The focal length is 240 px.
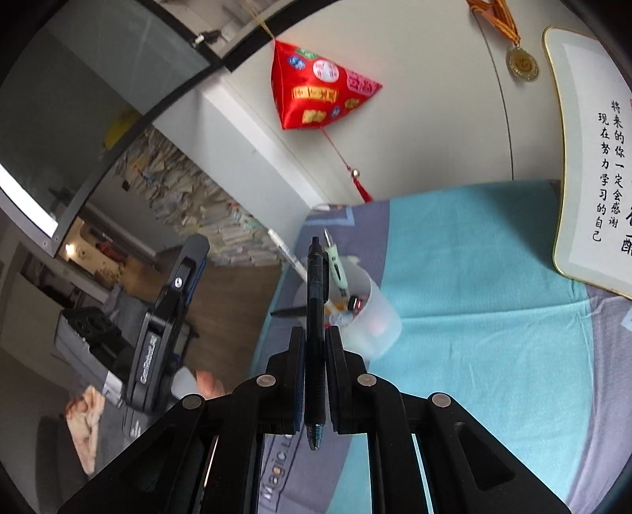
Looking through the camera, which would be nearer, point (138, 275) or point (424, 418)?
point (424, 418)

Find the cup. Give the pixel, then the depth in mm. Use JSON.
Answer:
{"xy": [375, 320], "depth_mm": 198}

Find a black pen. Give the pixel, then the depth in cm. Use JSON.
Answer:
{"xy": [316, 301], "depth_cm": 13.1}

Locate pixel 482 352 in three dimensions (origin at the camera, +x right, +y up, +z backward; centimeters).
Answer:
(15.9, -7.8, -18.0)

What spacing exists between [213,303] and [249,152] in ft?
4.027

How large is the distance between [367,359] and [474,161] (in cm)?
47.8

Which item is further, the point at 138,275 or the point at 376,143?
the point at 138,275

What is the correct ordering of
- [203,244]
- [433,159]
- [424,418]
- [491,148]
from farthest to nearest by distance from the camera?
[433,159] > [491,148] > [203,244] > [424,418]

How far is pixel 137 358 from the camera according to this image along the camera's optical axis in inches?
4.50

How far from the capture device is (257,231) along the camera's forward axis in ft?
3.509

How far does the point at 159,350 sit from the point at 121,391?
0.160 feet

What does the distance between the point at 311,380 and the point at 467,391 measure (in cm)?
16.9

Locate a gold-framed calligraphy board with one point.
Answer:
[593,158]

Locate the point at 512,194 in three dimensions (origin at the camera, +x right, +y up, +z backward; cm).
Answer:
(25.8, 9.8, -22.6)

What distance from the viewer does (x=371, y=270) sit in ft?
1.006

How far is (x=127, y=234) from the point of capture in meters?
2.816

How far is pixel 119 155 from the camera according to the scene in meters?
0.273

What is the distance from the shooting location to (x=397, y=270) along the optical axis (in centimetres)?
28.4

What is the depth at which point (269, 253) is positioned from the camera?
4.007 feet

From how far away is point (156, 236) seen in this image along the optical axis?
8.818ft
